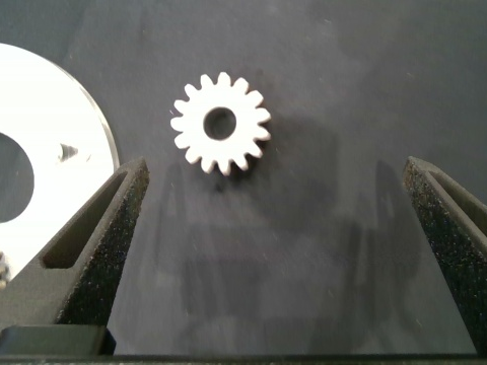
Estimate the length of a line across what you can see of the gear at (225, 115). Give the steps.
Real size ≈ 3.8 cm
Edges: (198, 159), (247, 83)
Apparent size = √((247 − 198)² + (159 − 83)²) = 90 px
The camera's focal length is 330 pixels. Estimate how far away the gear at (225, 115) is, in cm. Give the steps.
Depth = focal length × real size / apparent size = 330 × 3.8 / 90 = 13.9 cm
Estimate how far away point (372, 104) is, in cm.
15.7
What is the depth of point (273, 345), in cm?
17.5
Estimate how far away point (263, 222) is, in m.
0.17
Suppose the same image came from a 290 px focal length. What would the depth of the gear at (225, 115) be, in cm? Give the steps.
Depth = focal length × real size / apparent size = 290 × 3.8 / 90 = 12.2 cm
